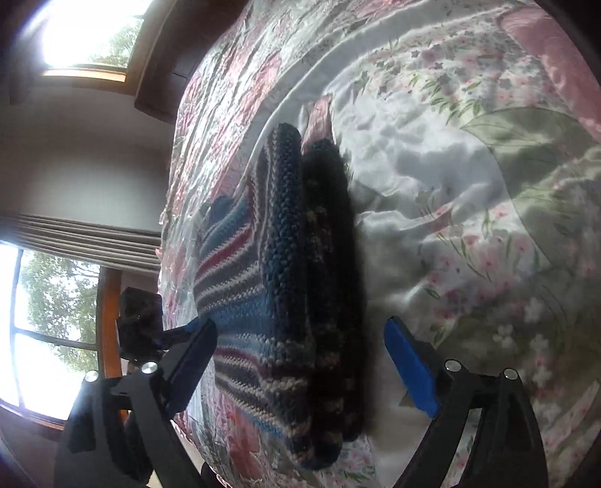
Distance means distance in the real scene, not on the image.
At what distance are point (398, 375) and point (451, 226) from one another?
0.264 feet

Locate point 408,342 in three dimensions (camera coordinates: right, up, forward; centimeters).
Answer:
(4.5, -3.6, 8.3)

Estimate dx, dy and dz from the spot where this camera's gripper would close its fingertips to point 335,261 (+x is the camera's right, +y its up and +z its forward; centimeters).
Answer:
(1.9, 3.3, 0.5)

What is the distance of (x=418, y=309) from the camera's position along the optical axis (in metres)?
0.095

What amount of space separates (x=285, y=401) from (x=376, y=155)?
0.147m

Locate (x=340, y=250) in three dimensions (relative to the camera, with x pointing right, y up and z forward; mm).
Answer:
(24, 3, 138)

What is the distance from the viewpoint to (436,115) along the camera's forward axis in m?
0.093

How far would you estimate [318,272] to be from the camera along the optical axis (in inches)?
4.85

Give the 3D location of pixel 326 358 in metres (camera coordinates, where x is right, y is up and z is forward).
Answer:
(0.013, -0.052, 0.109)

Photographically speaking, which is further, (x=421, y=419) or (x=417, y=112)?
(x=417, y=112)

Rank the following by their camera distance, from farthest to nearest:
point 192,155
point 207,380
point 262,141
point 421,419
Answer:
point 192,155
point 207,380
point 262,141
point 421,419

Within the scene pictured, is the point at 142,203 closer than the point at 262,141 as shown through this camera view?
No

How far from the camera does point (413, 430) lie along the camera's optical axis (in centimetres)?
8.5

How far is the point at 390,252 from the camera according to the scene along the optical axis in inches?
4.34

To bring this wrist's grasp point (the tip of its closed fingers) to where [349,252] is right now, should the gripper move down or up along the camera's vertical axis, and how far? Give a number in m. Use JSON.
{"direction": "up", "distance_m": 0.039}

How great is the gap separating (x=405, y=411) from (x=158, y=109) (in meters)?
2.100

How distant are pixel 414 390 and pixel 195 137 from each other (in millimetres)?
1140

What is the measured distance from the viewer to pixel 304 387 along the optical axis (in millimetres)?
95

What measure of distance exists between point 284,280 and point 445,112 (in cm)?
12.6

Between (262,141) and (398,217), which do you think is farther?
(262,141)

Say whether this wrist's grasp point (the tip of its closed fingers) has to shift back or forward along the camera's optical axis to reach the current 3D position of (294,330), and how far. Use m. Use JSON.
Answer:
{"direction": "back", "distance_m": 0.028}

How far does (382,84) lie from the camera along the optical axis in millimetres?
129

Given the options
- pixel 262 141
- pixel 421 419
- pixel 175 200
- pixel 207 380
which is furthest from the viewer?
pixel 175 200

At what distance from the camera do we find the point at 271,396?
0.309 ft

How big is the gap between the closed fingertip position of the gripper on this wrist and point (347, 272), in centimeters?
3.8

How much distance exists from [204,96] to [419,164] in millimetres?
1202

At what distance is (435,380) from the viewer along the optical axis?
0.207ft
